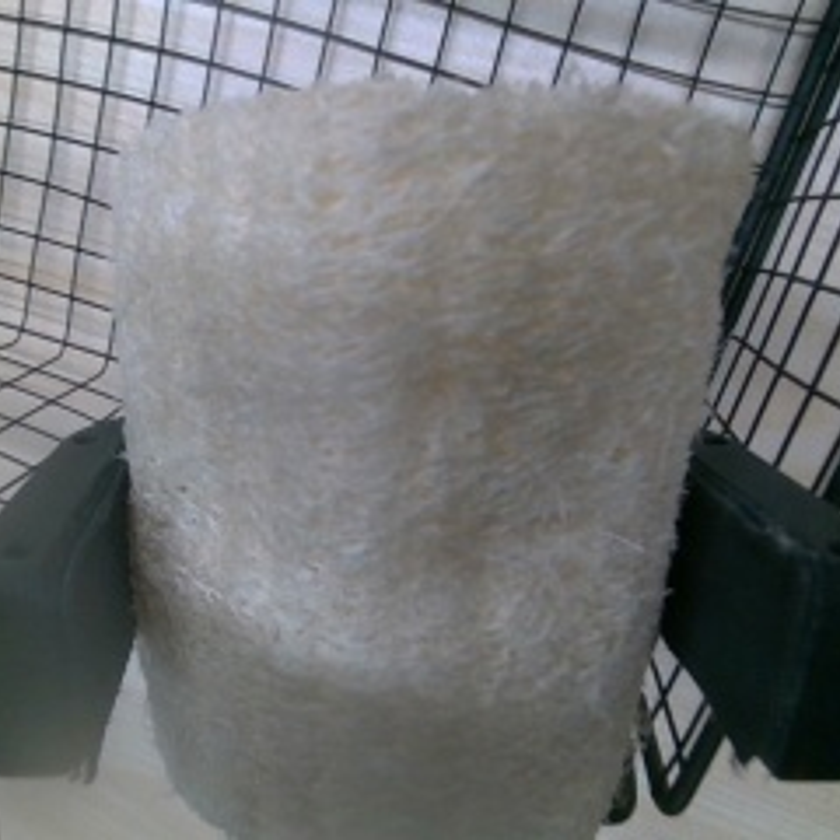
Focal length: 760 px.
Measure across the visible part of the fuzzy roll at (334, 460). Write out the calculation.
Physical size: about 5.3 cm
Edges: (131, 460), (687, 460)
Size in the image = 687 - 131 = 556 px
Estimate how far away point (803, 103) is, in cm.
14.3
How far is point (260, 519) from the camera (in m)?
0.067
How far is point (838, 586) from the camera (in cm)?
6.5
